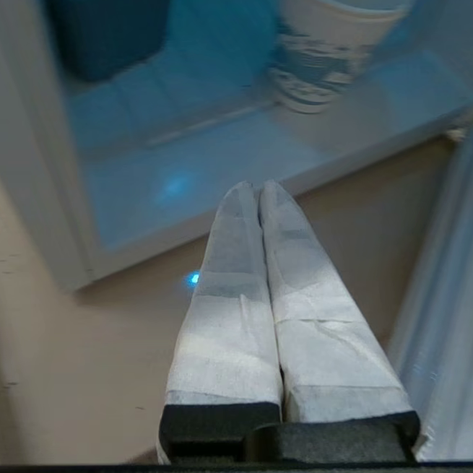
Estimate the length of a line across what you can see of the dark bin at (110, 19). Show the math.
Actual size: about 8.0 cm
Opposite edges: (52, 19), (167, 19)
Size in pixels = 167 - 52 = 115 px
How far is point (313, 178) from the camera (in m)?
0.36
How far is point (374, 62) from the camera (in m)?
0.39
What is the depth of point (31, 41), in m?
0.15
